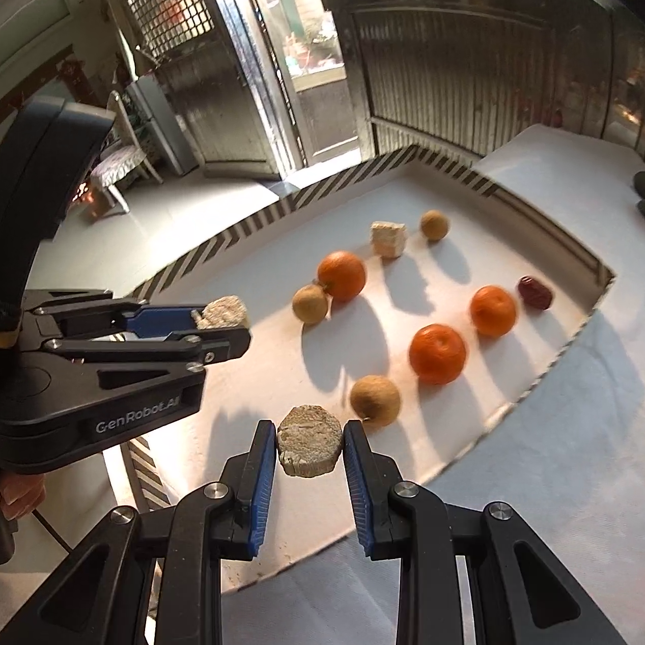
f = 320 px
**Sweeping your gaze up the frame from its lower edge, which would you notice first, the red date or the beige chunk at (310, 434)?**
The beige chunk.

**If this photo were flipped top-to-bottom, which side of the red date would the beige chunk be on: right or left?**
Left.

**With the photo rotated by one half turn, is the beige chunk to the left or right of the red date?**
Right.

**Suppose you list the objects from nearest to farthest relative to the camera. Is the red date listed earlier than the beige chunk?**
No.

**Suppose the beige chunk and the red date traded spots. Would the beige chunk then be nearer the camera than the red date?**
No.

